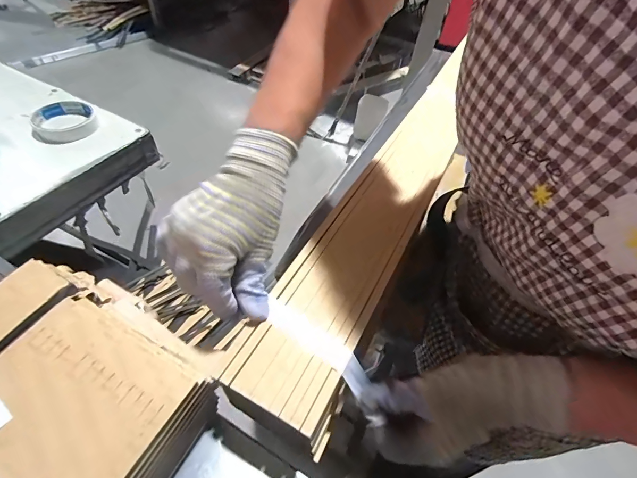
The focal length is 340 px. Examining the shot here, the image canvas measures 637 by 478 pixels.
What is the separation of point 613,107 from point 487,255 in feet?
0.714

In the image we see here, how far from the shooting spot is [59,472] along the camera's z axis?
0.639 feet

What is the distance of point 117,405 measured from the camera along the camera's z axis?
0.216 meters

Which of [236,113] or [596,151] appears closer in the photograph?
[596,151]

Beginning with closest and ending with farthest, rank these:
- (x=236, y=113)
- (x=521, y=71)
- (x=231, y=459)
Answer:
(x=521, y=71) → (x=231, y=459) → (x=236, y=113)

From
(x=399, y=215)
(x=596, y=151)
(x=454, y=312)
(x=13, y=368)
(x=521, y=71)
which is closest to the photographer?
(x=596, y=151)

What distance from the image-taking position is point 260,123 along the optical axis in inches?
11.34

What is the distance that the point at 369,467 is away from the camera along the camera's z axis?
94.6 centimetres

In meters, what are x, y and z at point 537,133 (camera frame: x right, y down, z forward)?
(0.125, -0.060, 0.197)

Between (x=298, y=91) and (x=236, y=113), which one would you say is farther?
(x=236, y=113)

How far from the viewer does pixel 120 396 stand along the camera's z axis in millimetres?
219

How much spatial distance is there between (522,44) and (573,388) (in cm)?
22.9

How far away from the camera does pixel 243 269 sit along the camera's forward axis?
0.275 metres

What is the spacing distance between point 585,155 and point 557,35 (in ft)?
0.203

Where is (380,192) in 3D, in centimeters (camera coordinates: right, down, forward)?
(6.9, -5.2, 38.4)

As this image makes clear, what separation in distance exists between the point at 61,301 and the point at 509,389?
0.335 meters

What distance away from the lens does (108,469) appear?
0.647 feet

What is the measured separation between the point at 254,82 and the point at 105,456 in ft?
7.660

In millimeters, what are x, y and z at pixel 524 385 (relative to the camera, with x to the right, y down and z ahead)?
(148, 106, 249)

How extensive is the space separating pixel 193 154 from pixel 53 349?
1.994 m

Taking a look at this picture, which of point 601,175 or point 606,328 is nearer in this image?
point 601,175

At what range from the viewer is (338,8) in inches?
11.54

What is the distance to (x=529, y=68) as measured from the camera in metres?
0.191
